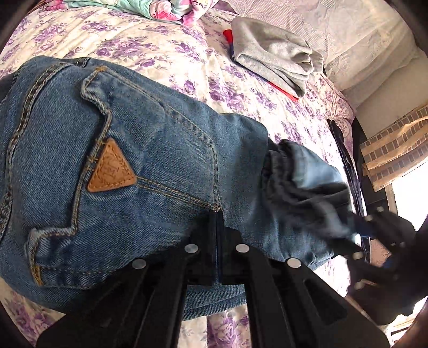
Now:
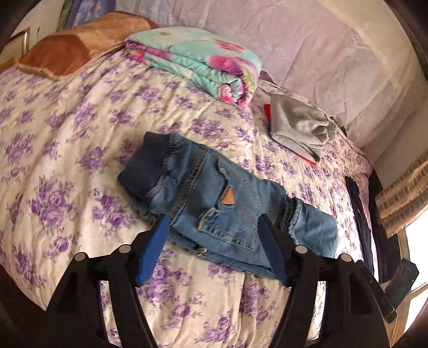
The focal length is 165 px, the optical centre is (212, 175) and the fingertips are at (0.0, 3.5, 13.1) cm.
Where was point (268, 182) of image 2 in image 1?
[235, 118]
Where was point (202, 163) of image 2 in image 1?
[37, 91]
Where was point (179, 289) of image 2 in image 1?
out of view
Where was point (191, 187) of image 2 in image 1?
[10, 165]
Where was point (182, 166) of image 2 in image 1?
[9, 117]
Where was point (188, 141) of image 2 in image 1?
[41, 57]
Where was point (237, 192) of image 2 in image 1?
[144, 148]
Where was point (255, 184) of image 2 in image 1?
[205, 121]
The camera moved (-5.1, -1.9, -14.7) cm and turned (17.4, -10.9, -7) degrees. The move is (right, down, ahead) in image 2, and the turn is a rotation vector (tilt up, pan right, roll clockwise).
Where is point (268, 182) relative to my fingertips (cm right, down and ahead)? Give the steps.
Match in image 1: (235, 118)
Lens distortion: small
Corrected for the turn = (235, 118) rotated by (-17.4, 10.9, 7) degrees = (270, 174)
Parallax in y = 174 - 182 = -8 px, too small to triangulate
Depth by eye ≈ 30.6 cm
Right of the camera ≈ 10.8 cm
Down from the camera ≈ 1.4 cm
Offset = (right, down, depth) - fingertips = (10.8, 1.4, 30.6) - (0.0, 3.5, 13.1) = (10.8, -2.1, 17.5) cm
If I closed now, would that point be between the fingertips? no
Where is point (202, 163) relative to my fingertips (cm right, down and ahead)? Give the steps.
Match in image 1: (37, 91)
Lens distortion: too large to triangulate
Depth by eye ≈ 20.5 cm
Right of the camera = (x - centre x) × depth / focal length = (202 - 212) × 20.5 / 165 = -1.2 cm
Down from the camera = (y - centre y) × depth / focal length = (163 - 175) × 20.5 / 165 = -1.5 cm
Offset = (right, down, depth) - fingertips = (-1.2, -1.5, 20.5) - (0.0, 3.5, 13.1) = (-1.2, -5.0, 7.4) cm
If I closed now, would that point be between the fingertips? no
